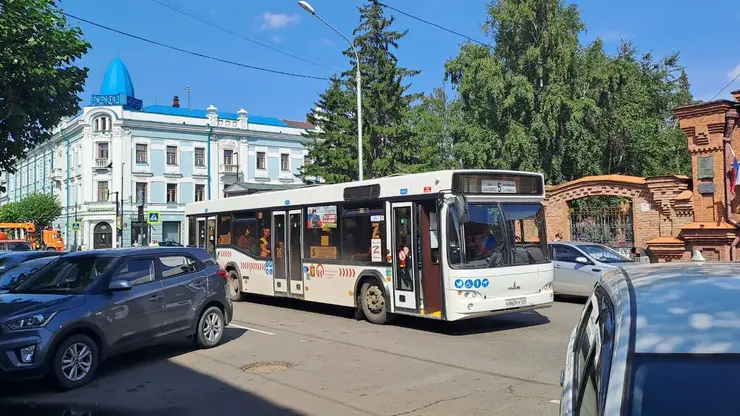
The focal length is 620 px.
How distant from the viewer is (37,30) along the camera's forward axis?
383 inches

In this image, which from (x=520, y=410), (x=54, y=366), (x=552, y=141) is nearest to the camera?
(x=520, y=410)

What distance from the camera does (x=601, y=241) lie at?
21609mm

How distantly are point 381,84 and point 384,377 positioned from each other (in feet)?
89.6

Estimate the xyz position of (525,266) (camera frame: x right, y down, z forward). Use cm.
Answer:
(269, 101, 1077)

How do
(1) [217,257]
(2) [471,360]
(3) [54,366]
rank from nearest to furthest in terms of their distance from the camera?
(3) [54,366], (2) [471,360], (1) [217,257]

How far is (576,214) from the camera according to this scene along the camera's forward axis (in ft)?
73.7

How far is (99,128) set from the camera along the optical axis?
5500 cm

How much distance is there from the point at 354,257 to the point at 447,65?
2405cm

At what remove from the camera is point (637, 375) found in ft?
6.94

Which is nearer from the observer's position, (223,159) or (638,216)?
(638,216)

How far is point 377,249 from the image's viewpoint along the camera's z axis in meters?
11.9

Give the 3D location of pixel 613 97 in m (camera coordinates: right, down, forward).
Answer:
(13.18, -5.98, 33.69)

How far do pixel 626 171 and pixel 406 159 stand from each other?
12.6 metres

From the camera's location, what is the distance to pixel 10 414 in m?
6.51

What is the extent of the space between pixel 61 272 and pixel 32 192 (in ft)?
230

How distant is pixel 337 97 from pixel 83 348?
28.9m

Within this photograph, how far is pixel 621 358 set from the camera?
2.17m

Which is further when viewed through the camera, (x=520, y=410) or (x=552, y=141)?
(x=552, y=141)

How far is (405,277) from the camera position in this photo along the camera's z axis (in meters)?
11.3

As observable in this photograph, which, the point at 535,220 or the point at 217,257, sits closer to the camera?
the point at 535,220

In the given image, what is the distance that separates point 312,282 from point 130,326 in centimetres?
559

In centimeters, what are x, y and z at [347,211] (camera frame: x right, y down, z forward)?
(-46, 7, 1274)
